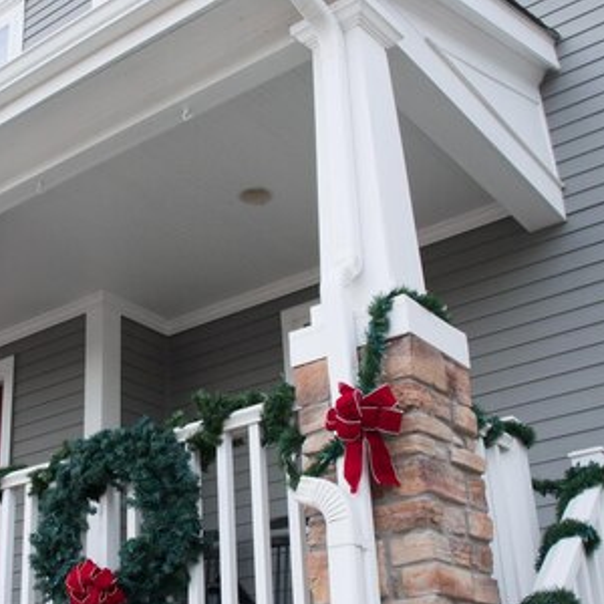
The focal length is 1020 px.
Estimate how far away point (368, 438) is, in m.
2.789
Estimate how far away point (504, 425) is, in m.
3.256
